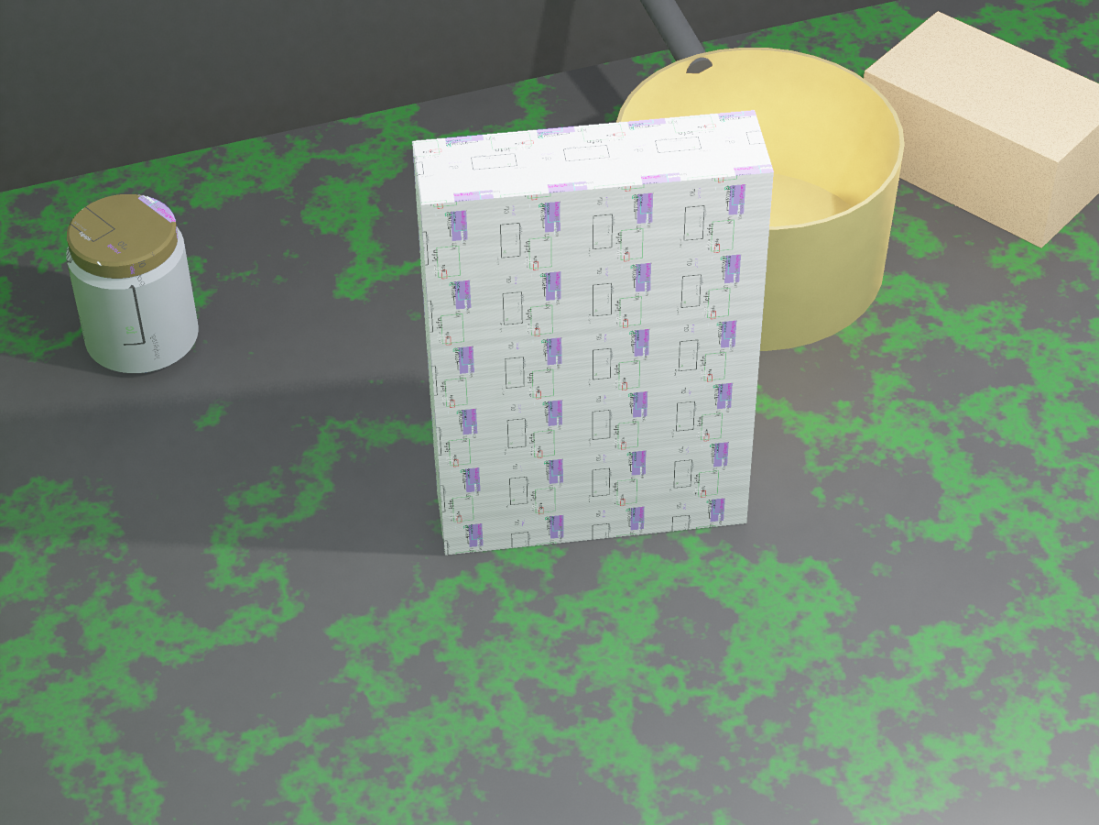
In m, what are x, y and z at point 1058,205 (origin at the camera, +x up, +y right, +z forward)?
(0.150, 0.369, 1.632)

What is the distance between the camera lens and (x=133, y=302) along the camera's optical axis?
151.3 centimetres

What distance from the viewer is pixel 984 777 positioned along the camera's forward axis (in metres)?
1.324

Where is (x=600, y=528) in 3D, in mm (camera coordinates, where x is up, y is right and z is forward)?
(-75, 33, 1449)

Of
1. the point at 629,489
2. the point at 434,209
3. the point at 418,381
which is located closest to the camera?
the point at 434,209

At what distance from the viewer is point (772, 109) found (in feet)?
5.457

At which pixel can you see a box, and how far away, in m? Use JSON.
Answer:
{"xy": [593, 326], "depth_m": 1.320}

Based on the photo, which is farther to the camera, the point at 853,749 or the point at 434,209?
the point at 853,749

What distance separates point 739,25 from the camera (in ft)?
6.218

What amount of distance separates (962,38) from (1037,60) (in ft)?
0.191

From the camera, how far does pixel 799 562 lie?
144.1 centimetres

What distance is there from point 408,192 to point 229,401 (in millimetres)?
247

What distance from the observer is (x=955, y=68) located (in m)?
1.665

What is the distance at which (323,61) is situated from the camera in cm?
178.3

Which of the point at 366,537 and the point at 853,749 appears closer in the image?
the point at 853,749

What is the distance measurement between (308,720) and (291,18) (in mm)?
626

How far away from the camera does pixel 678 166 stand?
1.256m

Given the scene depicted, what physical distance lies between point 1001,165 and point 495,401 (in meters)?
0.483
